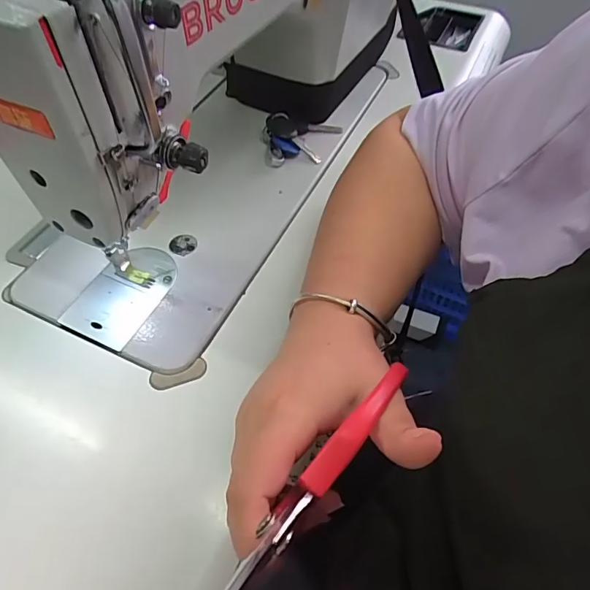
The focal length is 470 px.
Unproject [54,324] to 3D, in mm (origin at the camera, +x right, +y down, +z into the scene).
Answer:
(-191, 23, 372)

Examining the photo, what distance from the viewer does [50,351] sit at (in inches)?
14.21

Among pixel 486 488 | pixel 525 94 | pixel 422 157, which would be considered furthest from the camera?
pixel 422 157

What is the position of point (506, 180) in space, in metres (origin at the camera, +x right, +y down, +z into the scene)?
(0.119, -0.064, 0.264)

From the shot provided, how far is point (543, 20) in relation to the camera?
69.8 cm

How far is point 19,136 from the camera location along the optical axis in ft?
0.872

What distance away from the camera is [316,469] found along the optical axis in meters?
0.193

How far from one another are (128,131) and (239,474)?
0.206m

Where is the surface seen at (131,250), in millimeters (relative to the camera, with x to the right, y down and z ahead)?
(-147, -40, 420)

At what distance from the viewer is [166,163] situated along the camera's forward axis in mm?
306

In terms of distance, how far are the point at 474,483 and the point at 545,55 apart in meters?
0.238

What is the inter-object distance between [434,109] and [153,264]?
0.258 m

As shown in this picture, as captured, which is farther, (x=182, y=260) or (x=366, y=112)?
(x=366, y=112)

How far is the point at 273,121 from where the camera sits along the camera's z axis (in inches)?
19.56

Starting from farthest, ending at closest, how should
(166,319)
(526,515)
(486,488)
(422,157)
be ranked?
(166,319) → (422,157) → (486,488) → (526,515)

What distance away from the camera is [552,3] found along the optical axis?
69.2 centimetres

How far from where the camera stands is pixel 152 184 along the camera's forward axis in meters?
0.322

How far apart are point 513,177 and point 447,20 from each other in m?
0.530

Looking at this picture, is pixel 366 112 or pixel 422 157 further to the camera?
pixel 366 112

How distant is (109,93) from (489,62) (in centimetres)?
56.2

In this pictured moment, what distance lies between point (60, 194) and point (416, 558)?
1.078 ft

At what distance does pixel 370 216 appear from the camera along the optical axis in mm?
319

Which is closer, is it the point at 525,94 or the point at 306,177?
the point at 525,94
